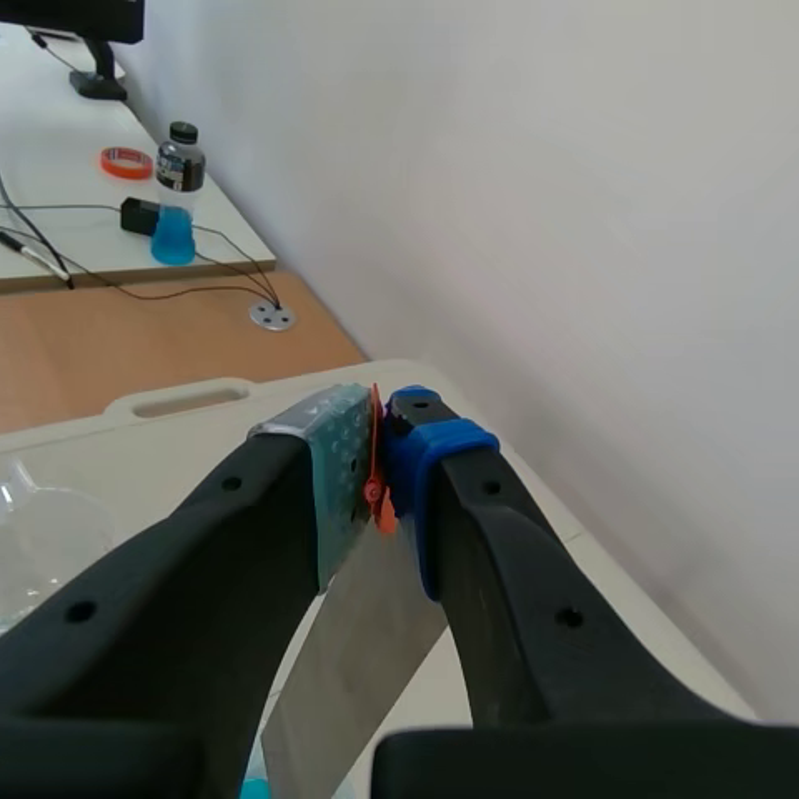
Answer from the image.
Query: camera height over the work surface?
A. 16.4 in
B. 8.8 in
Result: A
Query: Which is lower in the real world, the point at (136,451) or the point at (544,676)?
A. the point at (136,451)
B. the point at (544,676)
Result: A
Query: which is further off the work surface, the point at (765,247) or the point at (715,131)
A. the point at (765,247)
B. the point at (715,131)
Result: B
